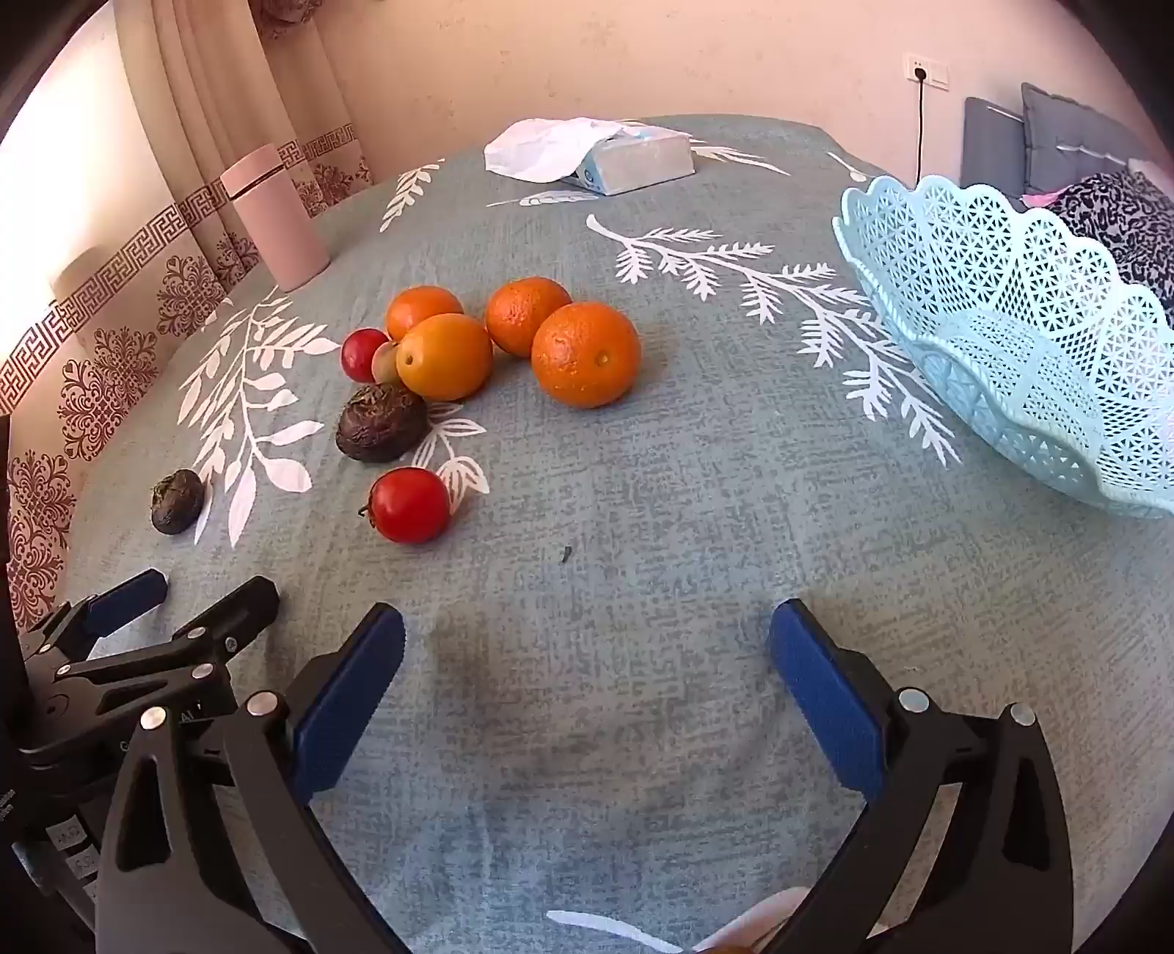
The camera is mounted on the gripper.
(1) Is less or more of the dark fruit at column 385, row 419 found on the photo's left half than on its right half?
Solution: More
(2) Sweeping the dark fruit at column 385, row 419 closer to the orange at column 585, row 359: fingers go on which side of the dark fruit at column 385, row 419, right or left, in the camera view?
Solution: Left
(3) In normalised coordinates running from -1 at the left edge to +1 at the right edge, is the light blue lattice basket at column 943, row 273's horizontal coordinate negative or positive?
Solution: Positive
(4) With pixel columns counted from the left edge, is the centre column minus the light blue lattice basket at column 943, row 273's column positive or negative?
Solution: Negative
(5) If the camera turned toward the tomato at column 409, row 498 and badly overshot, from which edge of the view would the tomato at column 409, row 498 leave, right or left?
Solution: Right
